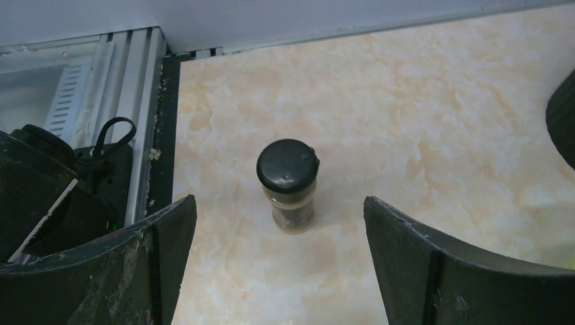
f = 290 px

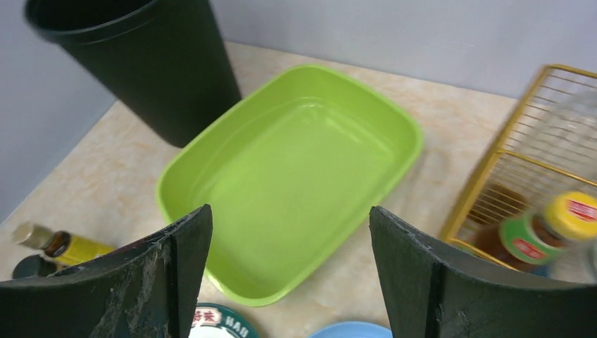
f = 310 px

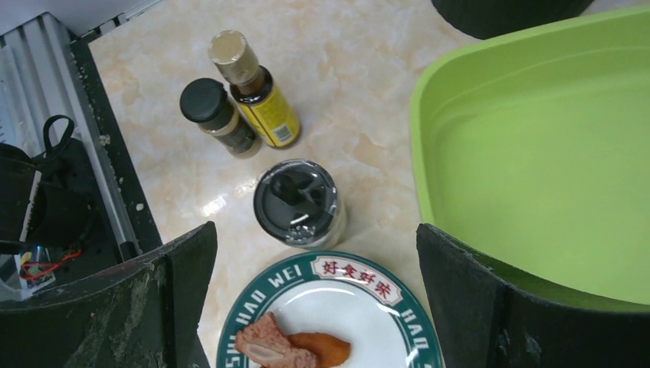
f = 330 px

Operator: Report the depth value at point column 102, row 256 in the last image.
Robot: Roughly 354 mm.
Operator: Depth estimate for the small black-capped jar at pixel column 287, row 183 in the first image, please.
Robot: Roughly 185 mm.
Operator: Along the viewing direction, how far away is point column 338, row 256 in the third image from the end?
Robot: Roughly 263 mm.
